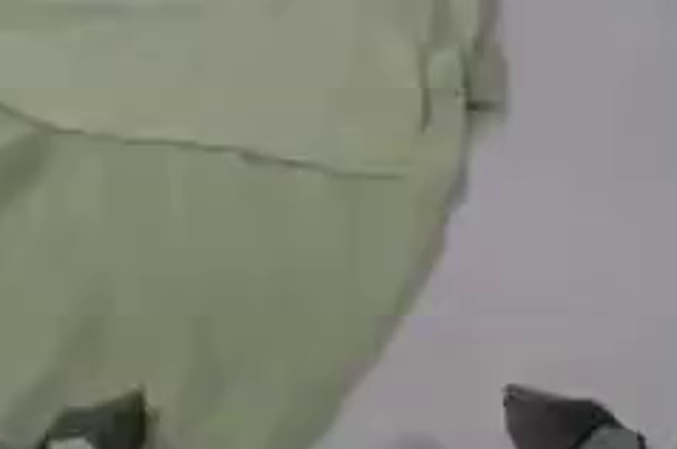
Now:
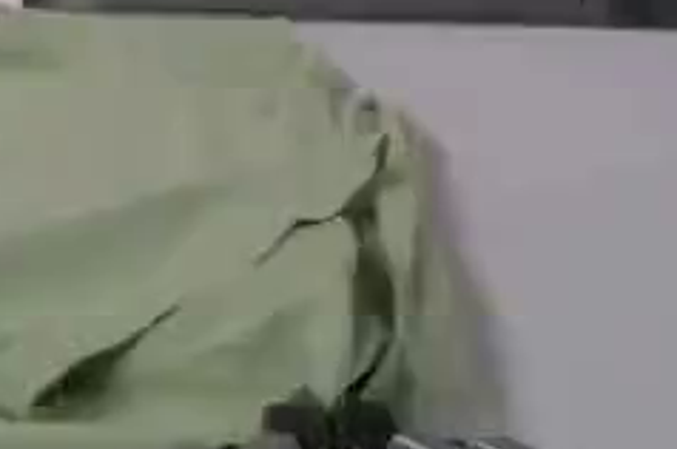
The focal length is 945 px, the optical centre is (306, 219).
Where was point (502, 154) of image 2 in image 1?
[542, 42]
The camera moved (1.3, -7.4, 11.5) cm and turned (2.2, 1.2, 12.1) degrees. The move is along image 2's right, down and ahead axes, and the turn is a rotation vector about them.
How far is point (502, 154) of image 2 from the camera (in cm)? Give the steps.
Match in image 1: (542, 42)
Lens distortion: small
Corrected for the turn = (542, 42) rotated by (-2.2, -1.2, -12.1) degrees = (482, 37)
Parallax in y = 37 - 154 = -117 px
Pixels from centre = 37 - 219 = -182 px
Depth = (focal length * move down - pixels from centre * move ahead) / parallax = (945 * (-7.4) - (-182) * 11.5) / (-117) = (-6993 - (-2093)) / (-117) = -4900 / (-117) = 41.9 cm
